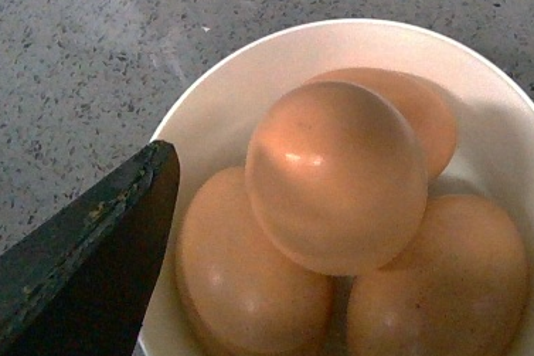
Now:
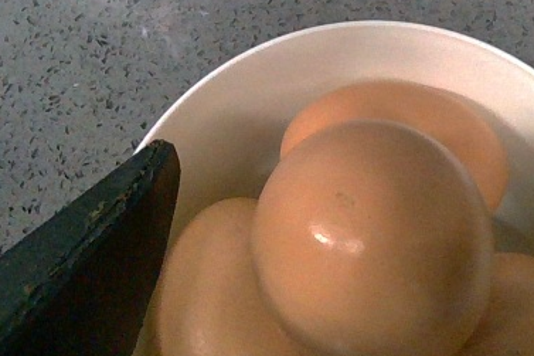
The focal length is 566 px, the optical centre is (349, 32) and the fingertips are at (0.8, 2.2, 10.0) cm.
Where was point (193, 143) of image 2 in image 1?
[198, 132]
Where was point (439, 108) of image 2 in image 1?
[399, 84]
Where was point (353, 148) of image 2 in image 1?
[315, 98]
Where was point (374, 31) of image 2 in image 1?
[347, 27]
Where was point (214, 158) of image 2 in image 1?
[217, 138]
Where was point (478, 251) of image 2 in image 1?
[411, 169]
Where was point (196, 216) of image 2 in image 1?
[204, 183]
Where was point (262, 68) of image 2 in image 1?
[253, 65]
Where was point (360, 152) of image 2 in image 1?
[320, 100]
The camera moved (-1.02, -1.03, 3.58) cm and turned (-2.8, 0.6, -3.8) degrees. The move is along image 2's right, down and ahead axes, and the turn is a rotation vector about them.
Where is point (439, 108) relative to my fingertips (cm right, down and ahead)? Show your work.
In image 1: (399, 84)
Lens distortion: small
Corrected for the turn = (399, 84) rotated by (2.8, -0.6, 3.8) degrees = (390, 59)
Parallax in x = 390 - 439 = -49 px
Pixels from centre = 390 - 349 = 41 px
Depth = (focal length * move right - pixels from centre * move ahead) / parallax = (566 * (-1.02) - 41 * 3.58) / (-49) = (-577.32 - 146.78) / (-49) = -724.1 / (-49) = 14.8 cm
Right of the camera = (x - centre x) * depth / focal length = (439 - 349) * 14.8 / 566 = 2.4 cm
Down from the camera = (y - centre y) * depth / focal length = (108 - 32) * 14.8 / 566 = 2.0 cm
From the fingertips = (right, down, depth) - fingertips = (2.4, 2.0, 14.8) - (0.8, 2.2, 10.0) = (1.6, -0.2, 4.8) cm
Between the fingers? no
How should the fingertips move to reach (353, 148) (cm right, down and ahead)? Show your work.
In image 1: (315, 98)
Lens distortion: small
Corrected for the turn = (315, 98) rotated by (2.8, -0.6, 3.8) degrees = (306, 68)
Parallax in y = 68 - 148 = -80 px
Pixels from centre = 68 - 32 = 36 px
Depth = (focal length * move down - pixels from centre * move ahead) / parallax = (566 * (-1.03) - 36 * 3.58) / (-80) = (-582.98 - 128.88) / (-80) = -711.86 / (-80) = 8.9 cm
Right of the camera = (x - centre x) * depth / focal length = (353 - 349) * 8.9 / 566 = 0.1 cm
Down from the camera = (y - centre y) * depth / focal length = (148 - 32) * 8.9 / 566 = 1.8 cm
From the fingertips = (right, down, depth) - fingertips = (0.1, 1.8, 8.9) - (0.8, 2.2, 10.0) = (-0.7, -0.4, -1.1) cm
Between the fingers? yes
